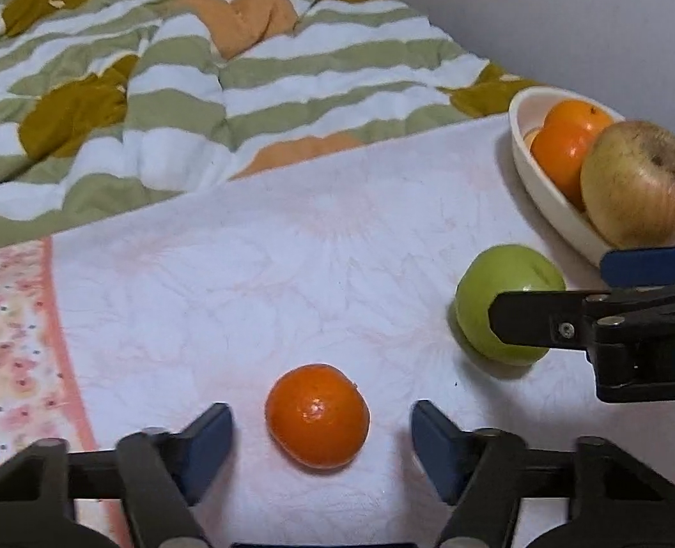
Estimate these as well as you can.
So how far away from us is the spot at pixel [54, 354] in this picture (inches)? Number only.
6.7

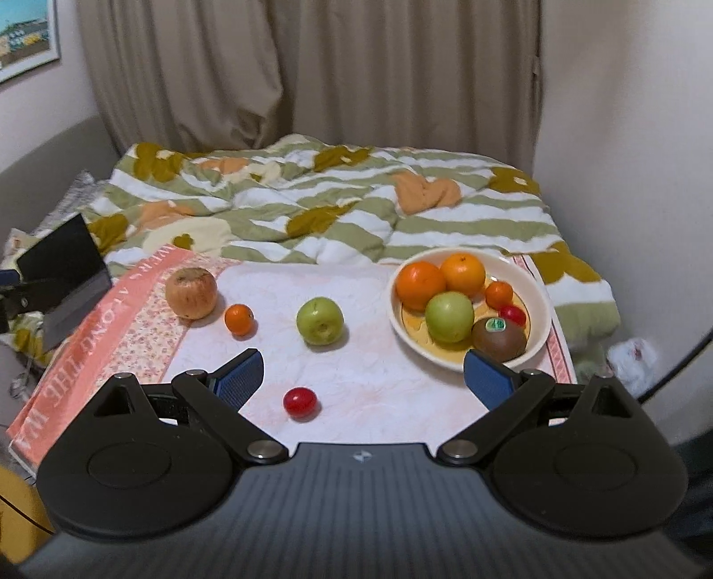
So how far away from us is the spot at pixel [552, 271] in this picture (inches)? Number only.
22.5

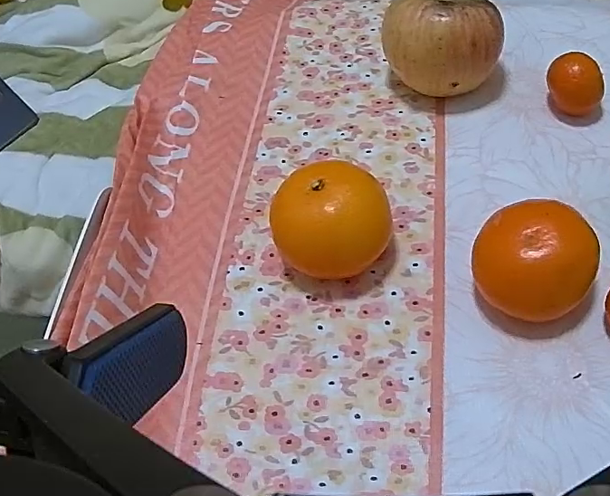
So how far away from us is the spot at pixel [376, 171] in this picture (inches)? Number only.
14.7

